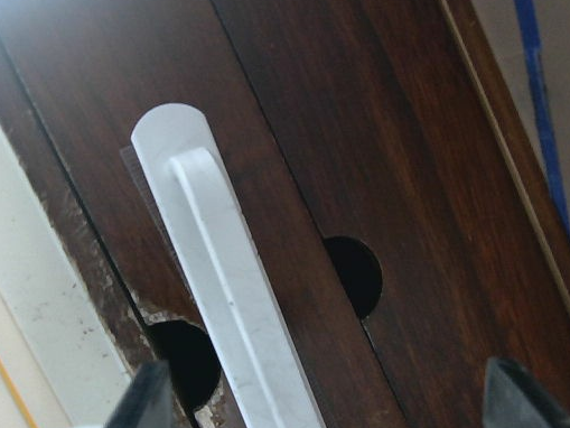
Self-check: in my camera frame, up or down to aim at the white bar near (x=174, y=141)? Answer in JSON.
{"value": "up"}

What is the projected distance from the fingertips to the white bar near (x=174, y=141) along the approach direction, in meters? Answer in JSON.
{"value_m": 0.053}

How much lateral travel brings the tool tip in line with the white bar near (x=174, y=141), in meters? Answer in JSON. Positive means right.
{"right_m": -0.056}

